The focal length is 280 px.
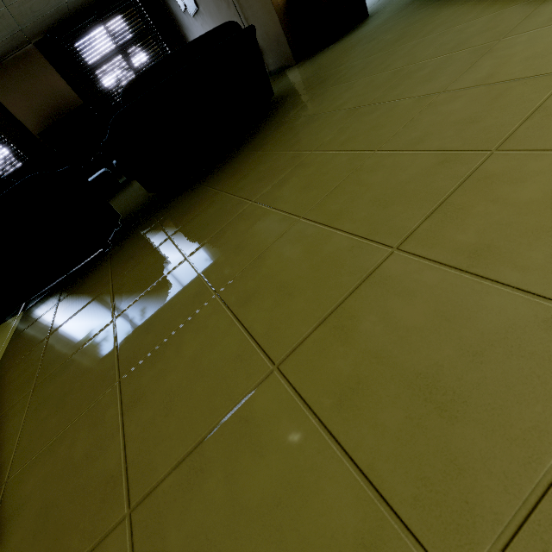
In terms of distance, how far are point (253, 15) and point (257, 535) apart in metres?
6.58

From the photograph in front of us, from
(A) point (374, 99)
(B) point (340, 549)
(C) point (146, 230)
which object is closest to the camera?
(B) point (340, 549)

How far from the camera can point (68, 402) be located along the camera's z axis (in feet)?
3.78

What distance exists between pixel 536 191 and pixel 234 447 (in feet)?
3.35

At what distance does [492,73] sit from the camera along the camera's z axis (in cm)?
127

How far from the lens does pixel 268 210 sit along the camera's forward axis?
4.78 ft

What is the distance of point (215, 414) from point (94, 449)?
48cm

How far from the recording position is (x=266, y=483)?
1.90 feet

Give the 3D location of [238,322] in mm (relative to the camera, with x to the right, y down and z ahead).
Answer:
(-132, 162, 969)

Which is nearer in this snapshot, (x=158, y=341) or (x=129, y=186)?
(x=158, y=341)

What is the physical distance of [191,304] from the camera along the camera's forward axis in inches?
47.4

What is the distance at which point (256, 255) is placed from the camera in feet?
3.96

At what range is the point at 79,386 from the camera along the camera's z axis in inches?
46.9

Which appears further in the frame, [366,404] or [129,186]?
[129,186]

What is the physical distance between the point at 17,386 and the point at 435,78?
9.38 feet

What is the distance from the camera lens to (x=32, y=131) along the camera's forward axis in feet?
20.4

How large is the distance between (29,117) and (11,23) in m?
1.83

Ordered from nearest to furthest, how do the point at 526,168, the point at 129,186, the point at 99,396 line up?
1. the point at 526,168
2. the point at 99,396
3. the point at 129,186

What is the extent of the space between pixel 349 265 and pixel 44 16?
802cm

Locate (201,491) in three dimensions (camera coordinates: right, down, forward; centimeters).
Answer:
(-17, 49, 63)

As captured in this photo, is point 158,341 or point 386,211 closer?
point 386,211

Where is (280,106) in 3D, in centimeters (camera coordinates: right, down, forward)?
(5, -189, 309)

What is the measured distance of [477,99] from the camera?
1185 millimetres
